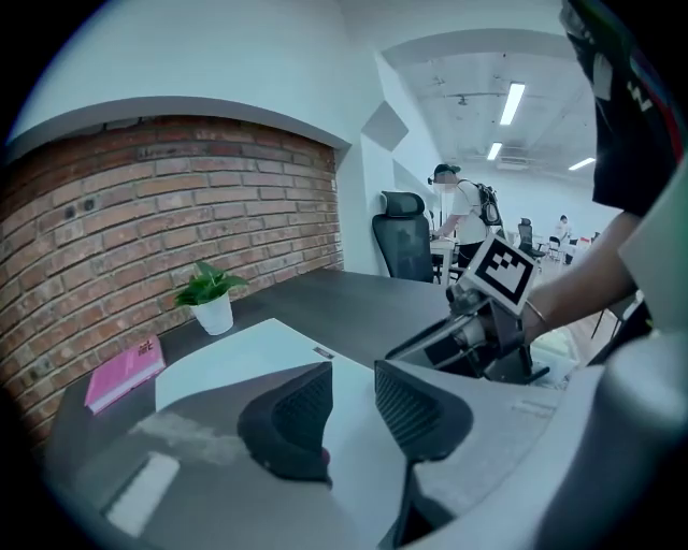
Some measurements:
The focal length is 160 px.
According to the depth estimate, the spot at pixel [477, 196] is 1.002 m from the camera.
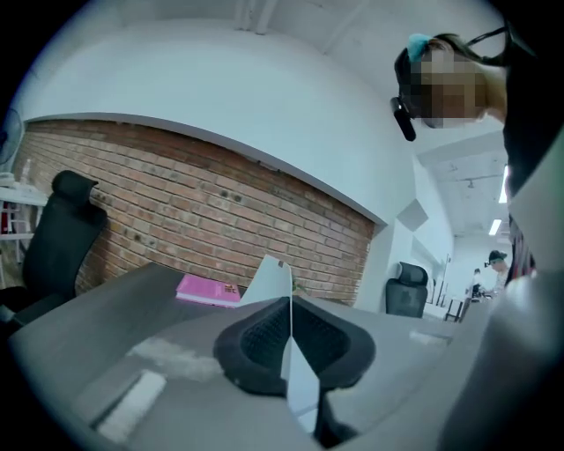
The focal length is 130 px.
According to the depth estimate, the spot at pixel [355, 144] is 0.761 m from the camera.
